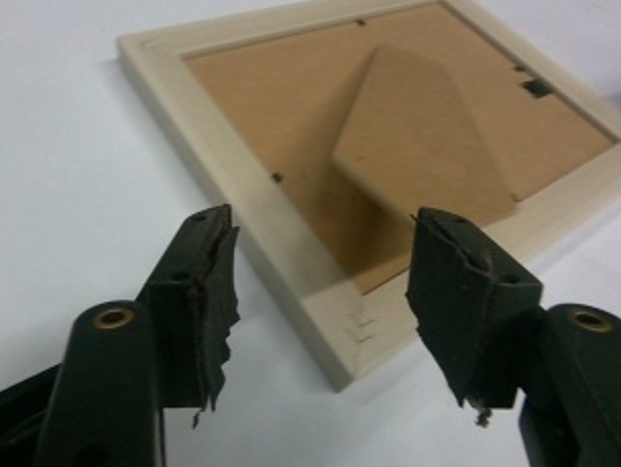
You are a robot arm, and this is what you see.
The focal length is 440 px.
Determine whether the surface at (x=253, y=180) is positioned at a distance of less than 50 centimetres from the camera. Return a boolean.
True

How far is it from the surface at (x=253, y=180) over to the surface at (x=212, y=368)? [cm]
Somewhere around 11.8 centimetres.

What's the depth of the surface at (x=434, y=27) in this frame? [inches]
Around 11.8 inches.

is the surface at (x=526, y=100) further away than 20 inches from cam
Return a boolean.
False

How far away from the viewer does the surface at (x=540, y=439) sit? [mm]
About 70 millimetres from the camera.

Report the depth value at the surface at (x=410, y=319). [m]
Roughly 0.170 metres.

